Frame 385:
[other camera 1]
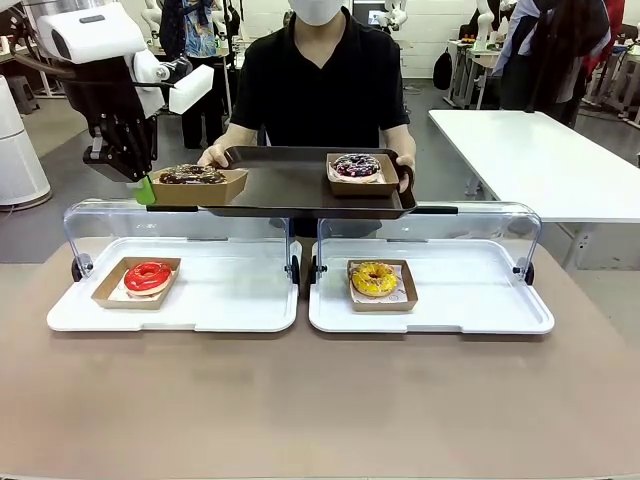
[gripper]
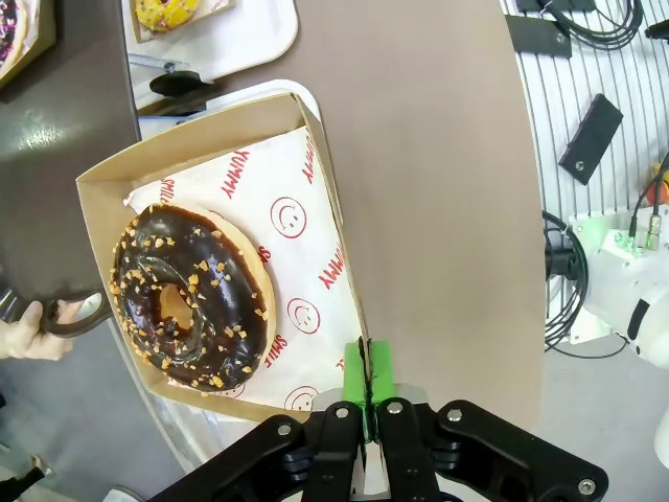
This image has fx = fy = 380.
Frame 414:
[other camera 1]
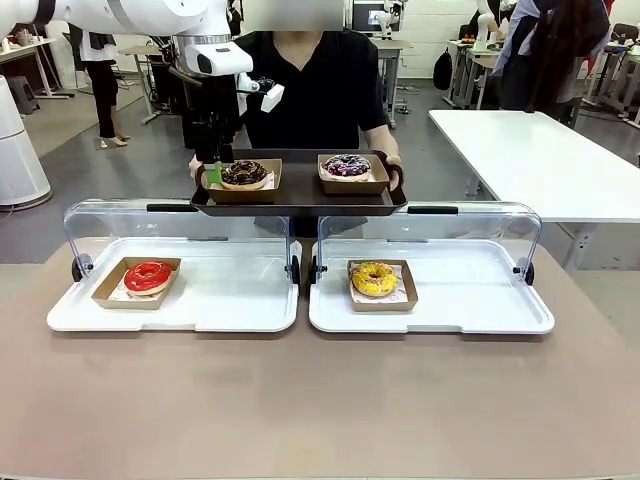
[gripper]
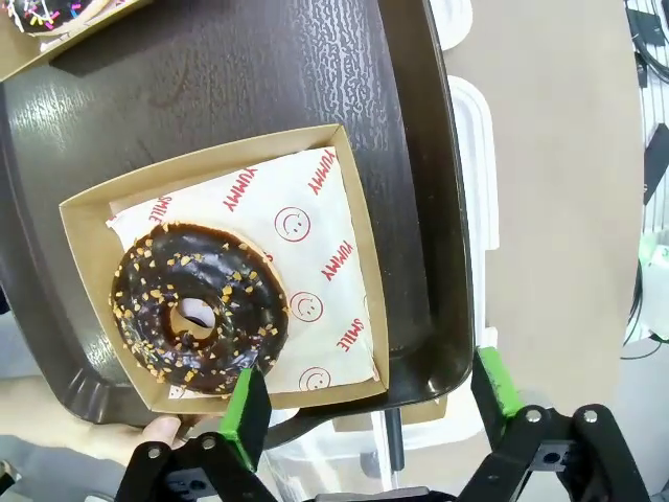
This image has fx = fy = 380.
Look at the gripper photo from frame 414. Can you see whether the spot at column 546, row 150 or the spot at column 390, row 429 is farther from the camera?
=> The spot at column 546, row 150
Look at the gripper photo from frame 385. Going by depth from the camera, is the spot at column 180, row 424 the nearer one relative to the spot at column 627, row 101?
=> Yep
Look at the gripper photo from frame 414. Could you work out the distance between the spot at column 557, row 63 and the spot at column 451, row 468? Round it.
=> ~59cm
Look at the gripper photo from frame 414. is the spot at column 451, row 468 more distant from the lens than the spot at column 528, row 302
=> Yep
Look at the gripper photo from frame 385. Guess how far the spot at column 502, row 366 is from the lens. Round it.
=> ~49cm
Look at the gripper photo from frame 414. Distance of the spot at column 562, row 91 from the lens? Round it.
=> ~34cm
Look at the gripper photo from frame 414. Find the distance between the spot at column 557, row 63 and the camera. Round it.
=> ~33cm
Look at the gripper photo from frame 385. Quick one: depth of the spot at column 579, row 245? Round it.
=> ~53cm
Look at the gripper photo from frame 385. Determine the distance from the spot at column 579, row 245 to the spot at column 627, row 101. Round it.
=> ~27cm
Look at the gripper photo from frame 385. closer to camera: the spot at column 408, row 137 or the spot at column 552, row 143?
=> The spot at column 408, row 137
